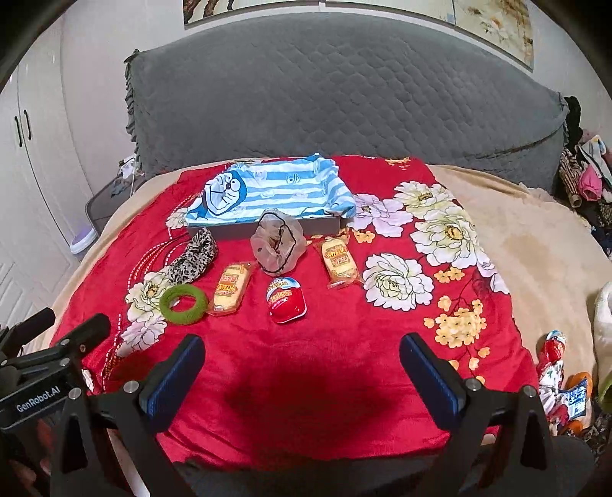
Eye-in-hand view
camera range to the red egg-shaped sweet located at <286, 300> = 28.4 cm
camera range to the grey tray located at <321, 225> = 41.2 cm
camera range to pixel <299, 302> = 28.5 cm
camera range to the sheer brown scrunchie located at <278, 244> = 37.1 cm
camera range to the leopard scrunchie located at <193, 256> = 37.7 cm
